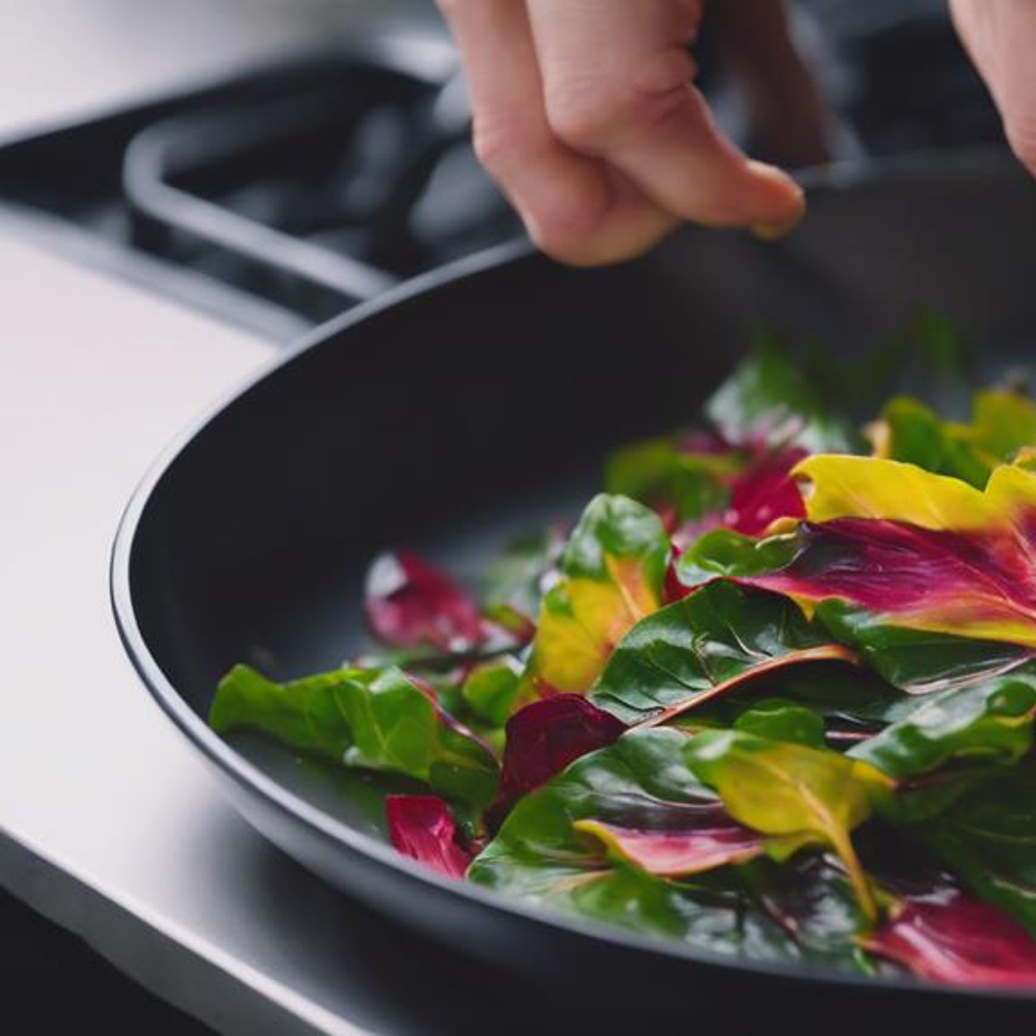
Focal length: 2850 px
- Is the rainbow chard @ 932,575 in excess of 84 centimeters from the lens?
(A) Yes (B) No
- B
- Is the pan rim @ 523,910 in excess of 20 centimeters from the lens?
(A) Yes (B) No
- A
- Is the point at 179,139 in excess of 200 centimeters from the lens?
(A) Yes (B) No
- B
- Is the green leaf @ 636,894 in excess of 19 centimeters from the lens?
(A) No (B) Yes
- B
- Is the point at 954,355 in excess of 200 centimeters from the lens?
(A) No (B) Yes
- A
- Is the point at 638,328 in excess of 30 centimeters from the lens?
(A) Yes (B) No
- A
